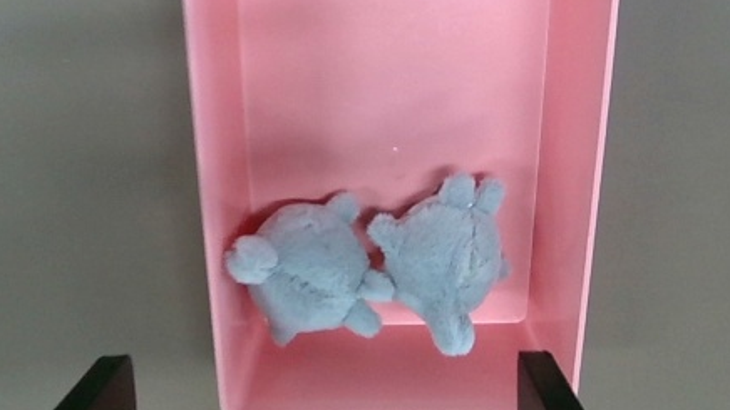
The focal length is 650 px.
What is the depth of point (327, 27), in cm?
45.7
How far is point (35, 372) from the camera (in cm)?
54.0
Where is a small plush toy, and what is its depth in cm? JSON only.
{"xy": [303, 266], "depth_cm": 43.8}
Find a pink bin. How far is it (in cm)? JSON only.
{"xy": [367, 62], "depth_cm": 46.4}
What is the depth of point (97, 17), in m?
0.45
